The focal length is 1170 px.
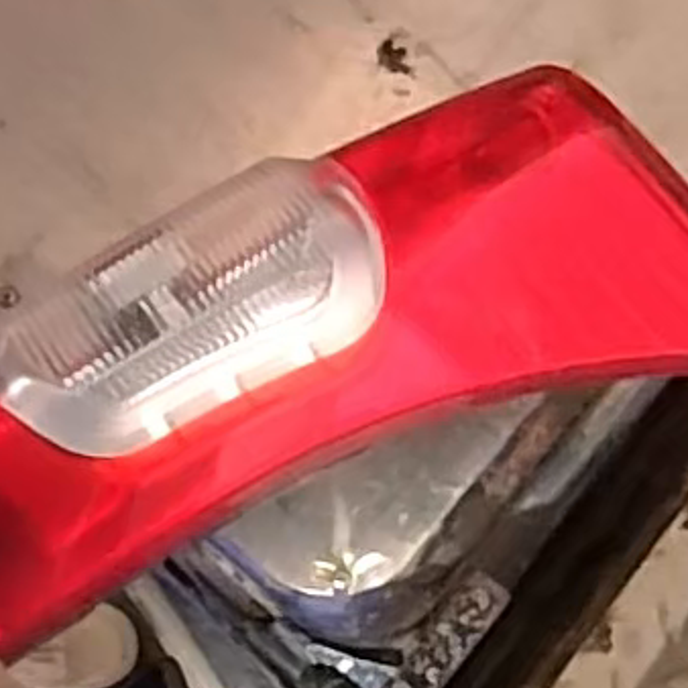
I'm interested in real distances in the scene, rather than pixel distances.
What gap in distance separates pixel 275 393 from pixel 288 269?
71 millimetres

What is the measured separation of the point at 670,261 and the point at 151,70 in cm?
31.4

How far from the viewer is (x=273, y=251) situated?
492 mm

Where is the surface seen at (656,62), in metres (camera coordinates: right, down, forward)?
(0.170, -0.154, 0.638)

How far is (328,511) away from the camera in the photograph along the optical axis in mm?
565

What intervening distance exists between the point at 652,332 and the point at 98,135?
32.2cm

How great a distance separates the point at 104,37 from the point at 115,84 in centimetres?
3.0

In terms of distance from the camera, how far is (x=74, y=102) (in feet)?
2.062

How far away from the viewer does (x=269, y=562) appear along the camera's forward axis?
1.832 ft

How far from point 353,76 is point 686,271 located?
9.81 inches

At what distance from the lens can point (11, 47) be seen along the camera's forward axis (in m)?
0.637

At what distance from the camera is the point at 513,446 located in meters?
0.576

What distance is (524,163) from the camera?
1.670 feet

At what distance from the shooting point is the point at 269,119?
2.064 feet

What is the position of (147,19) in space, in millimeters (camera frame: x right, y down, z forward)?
(-110, -182, 646)

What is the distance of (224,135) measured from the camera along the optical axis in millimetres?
625

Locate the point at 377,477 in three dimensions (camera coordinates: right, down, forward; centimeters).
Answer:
(1.6, 6.4, 56.7)

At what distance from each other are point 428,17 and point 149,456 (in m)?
0.330
